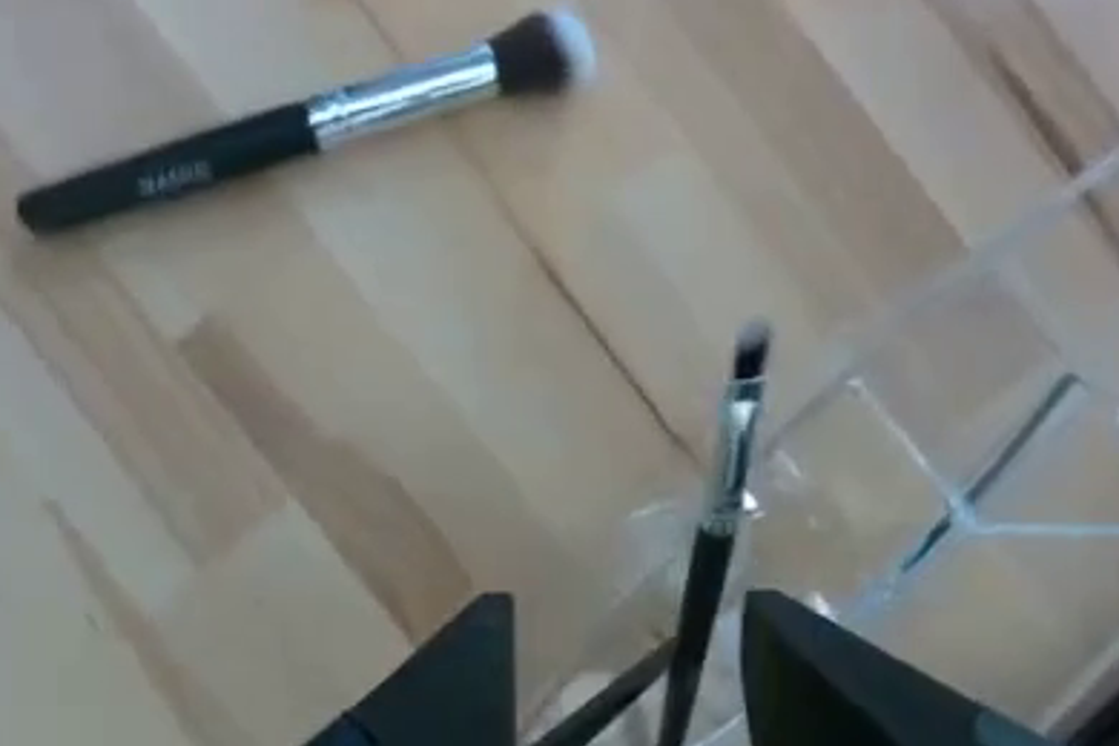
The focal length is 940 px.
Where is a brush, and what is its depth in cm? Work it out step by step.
Location: (535, 58)
Edge pixels: (27, 226), (588, 39)
Size in the image = √((588 - 27)² + (226 - 39)²) = 591 px
Physical size ≈ 13.9 cm
Depth = focal length × physical size / size in the image = 940 × 13.9 / 591 = 22.1 cm
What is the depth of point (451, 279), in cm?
23.2
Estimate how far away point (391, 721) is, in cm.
7.3
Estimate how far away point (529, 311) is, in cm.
23.4
